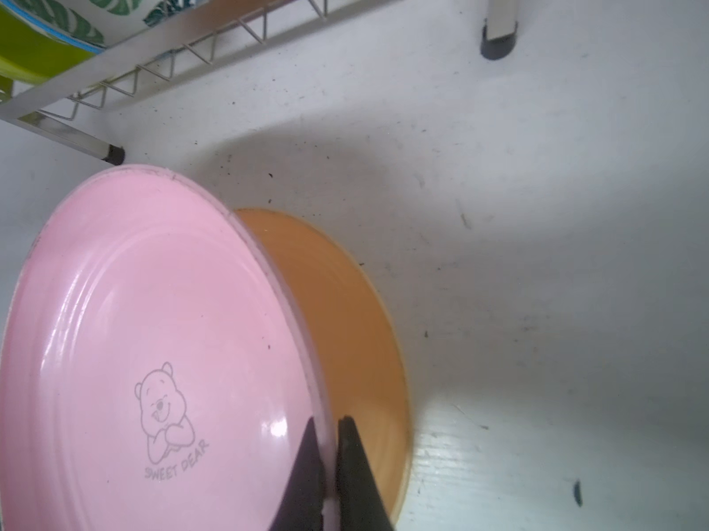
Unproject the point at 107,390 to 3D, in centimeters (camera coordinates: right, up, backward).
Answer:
(-13.0, -6.1, -14.7)

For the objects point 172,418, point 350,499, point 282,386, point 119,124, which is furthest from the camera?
point 119,124

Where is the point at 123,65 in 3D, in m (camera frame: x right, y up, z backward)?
(-0.119, 0.097, -0.143)

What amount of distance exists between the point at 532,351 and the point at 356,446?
4.03 inches

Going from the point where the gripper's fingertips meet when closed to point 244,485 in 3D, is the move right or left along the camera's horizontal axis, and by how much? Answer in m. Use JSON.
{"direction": "left", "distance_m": 0.036}

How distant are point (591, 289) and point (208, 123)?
0.841 feet

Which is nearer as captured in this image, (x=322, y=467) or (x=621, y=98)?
(x=322, y=467)

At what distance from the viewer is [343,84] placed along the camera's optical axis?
185 millimetres

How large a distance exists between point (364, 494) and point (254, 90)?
230mm

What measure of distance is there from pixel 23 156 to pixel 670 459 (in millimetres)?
579

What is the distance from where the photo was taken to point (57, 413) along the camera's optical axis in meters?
0.152

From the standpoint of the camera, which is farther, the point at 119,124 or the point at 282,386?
the point at 119,124

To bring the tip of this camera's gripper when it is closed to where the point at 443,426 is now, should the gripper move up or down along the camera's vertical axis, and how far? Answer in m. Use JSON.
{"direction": "down", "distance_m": 0.024}

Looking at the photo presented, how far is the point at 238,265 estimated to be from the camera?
0.375ft

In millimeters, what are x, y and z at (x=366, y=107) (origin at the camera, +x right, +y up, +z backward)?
(6, 89, -179)

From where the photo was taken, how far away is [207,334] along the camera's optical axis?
0.125 meters

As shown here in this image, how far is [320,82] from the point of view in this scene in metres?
0.190

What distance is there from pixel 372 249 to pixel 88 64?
0.174 metres

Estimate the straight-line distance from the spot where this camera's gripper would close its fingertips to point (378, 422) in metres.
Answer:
0.050

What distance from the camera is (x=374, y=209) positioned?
172 millimetres

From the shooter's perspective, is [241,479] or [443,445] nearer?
[241,479]

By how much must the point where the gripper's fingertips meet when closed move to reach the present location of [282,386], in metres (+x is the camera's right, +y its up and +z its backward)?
(-0.019, 0.007, -0.017)

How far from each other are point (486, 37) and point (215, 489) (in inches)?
9.05

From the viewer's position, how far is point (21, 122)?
0.610ft

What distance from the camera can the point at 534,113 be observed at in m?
0.150

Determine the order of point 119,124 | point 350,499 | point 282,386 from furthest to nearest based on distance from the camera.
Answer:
point 119,124
point 282,386
point 350,499

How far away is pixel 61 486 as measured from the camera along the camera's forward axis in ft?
0.484
